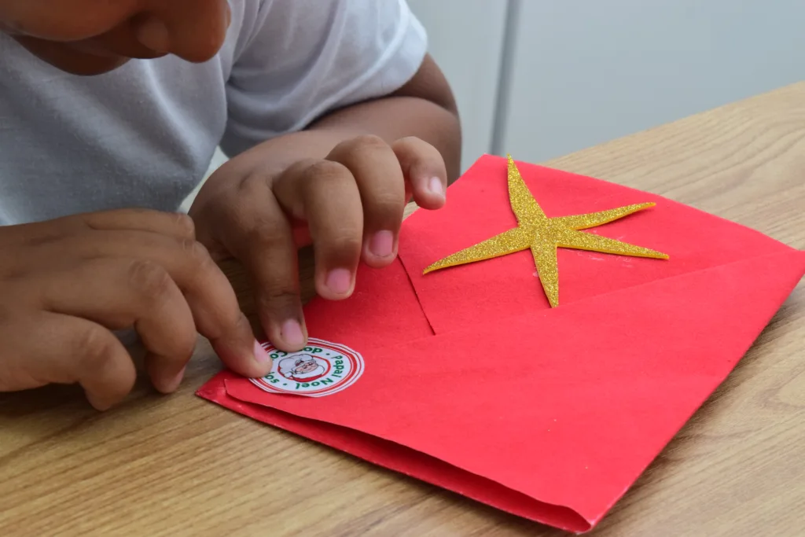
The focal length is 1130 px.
1. Along whichever side is longest, how long is the white sticker at (311, 369)? Roughly is fine.
About 4 centimeters.
2. distance from camera to the white sticker at (311, 369)? Roughly is fine.
About 37 centimeters.
3. If you measured the gold glitter star with a tape, what would you get along its longest side? Roughly is fine.
About 9 centimeters.
4. Camera-to-gold glitter star range? Roughly is fine.
About 43 centimeters.
